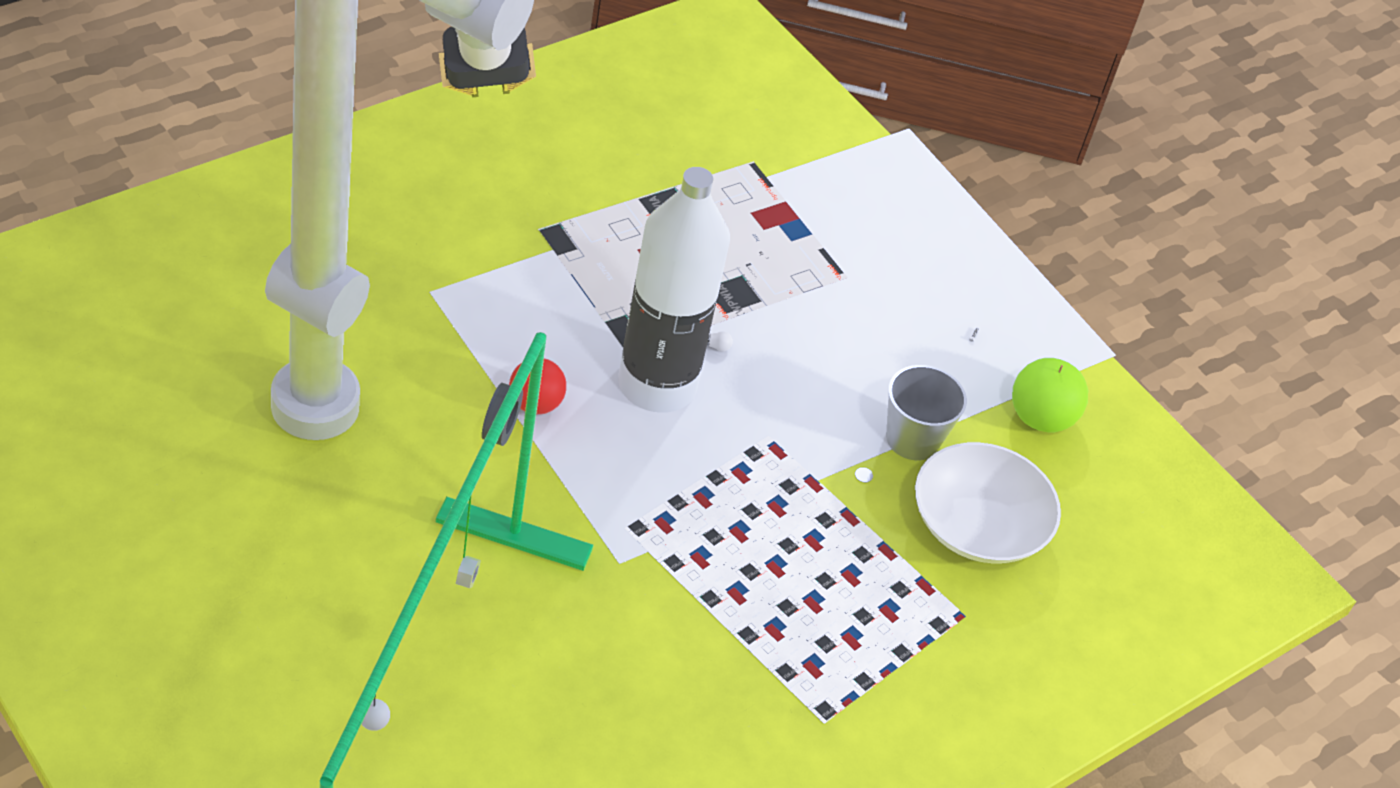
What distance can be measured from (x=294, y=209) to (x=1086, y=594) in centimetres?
90.6

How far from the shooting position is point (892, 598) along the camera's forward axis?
2259 mm

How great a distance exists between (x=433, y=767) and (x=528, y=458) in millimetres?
310

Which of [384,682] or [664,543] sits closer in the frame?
[384,682]

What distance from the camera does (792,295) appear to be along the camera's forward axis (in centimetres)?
252.1

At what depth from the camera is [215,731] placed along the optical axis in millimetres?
2046

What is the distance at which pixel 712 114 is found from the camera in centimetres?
270.5

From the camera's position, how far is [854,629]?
2.227 m

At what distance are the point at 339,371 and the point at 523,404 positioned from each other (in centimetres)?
19.8

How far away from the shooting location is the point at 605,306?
2.468 metres

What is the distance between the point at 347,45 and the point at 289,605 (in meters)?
0.568

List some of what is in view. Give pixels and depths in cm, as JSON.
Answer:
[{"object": "nut", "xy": [468, 572], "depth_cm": 197.2}]

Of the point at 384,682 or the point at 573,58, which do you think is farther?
the point at 573,58

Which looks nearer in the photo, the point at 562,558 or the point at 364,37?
the point at 562,558

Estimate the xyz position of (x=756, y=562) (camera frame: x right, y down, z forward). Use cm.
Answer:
(5.8, 17.4, 226.4)

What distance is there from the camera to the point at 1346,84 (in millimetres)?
3996

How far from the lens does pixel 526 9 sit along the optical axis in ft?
6.691

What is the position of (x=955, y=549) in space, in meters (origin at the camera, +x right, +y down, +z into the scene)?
(0.264, 0.161, 2.267)
